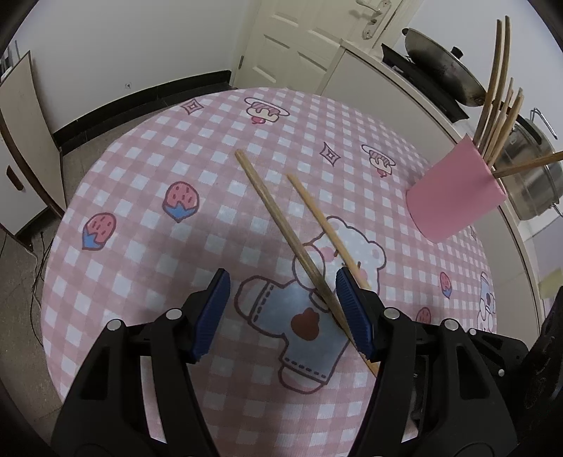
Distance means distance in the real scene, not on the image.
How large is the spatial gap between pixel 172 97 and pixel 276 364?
158.2 cm

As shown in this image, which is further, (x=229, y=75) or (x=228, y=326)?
(x=229, y=75)

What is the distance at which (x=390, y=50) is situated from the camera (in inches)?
14.26

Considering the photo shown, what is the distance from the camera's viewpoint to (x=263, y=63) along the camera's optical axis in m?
1.15

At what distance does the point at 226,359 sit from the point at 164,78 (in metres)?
1.54

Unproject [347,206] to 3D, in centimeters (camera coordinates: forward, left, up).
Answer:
(18.9, -5.7, 1.0)

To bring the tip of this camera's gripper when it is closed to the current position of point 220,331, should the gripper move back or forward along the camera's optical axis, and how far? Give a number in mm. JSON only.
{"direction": "back", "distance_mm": 22}

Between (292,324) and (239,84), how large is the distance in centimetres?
169.3

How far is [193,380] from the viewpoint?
3.49 inches

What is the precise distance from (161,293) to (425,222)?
0.25m

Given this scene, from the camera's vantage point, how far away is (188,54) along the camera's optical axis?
100.1 cm

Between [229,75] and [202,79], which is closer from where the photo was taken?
[202,79]

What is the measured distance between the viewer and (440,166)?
18.3 centimetres

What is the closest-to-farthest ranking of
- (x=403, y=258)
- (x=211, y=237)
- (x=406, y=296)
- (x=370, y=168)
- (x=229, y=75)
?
1. (x=211, y=237)
2. (x=406, y=296)
3. (x=403, y=258)
4. (x=370, y=168)
5. (x=229, y=75)

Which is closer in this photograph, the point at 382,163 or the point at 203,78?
the point at 382,163

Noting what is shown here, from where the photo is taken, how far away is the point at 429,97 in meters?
0.38

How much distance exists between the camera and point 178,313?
73 millimetres

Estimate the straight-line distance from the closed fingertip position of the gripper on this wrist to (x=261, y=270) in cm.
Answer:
1.5

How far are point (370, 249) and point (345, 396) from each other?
12.1 cm

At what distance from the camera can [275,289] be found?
0.13 metres

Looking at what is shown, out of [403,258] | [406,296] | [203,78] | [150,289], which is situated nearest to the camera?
[150,289]

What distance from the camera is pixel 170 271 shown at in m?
0.12

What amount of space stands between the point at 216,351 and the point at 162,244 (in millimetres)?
72

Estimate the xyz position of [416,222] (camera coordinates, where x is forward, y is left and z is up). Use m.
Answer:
(0.213, -0.150, -0.006)

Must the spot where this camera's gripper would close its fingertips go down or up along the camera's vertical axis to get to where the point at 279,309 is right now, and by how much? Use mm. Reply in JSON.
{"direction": "down", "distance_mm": 22}

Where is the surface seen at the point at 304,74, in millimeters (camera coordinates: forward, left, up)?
(1019, -115, 796)

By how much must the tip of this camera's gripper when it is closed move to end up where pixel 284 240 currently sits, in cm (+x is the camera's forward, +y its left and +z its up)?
(2.1, -0.1, 1.9)
